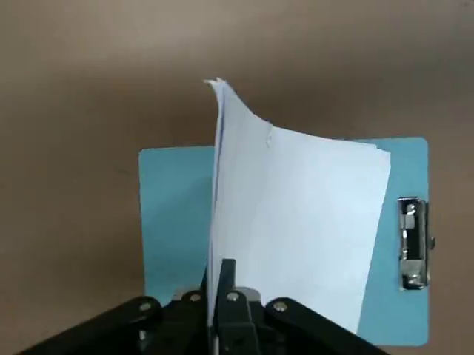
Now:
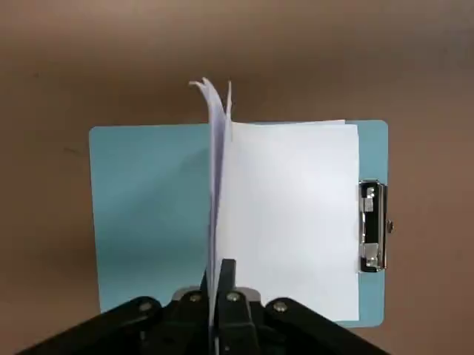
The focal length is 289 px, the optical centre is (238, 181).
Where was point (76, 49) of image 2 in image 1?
[129, 77]
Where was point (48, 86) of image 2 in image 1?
[103, 112]
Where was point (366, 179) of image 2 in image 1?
[405, 196]
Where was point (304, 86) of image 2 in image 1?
[342, 106]
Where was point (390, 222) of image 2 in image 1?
[432, 238]
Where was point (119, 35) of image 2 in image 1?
[167, 63]
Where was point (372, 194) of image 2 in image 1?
[412, 211]
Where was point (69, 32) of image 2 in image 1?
[122, 63]
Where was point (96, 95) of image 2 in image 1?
[146, 119]
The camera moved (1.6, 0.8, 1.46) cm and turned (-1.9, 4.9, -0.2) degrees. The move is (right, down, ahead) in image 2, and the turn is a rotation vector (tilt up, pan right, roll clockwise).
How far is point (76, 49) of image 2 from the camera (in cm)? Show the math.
Same point in image 1: (129, 77)
Lens distortion: small
Corrected for the turn = (129, 77) rotated by (1.9, -4.9, 0.2) degrees = (99, 61)
Parallax in x = 99 - 76 = 23 px
Pixels from centre = 99 - 238 = -139 px
Depth = (focal length * move right - pixels from centre * move ahead) / parallax = (289 * 1.6 - (-139) * 1.46) / 23 = (462.4 - (-202.94)) / 23 = 665.34 / 23 = 28.9 cm
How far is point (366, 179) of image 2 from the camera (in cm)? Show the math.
Same point in image 1: (405, 196)
Lens distortion: small
Corrected for the turn = (405, 196) rotated by (1.9, -4.9, 0.2) degrees = (373, 186)
Parallax in x = 373 - 366 = 7 px, too small to triangulate
Estimated depth ≈ 29.6 cm
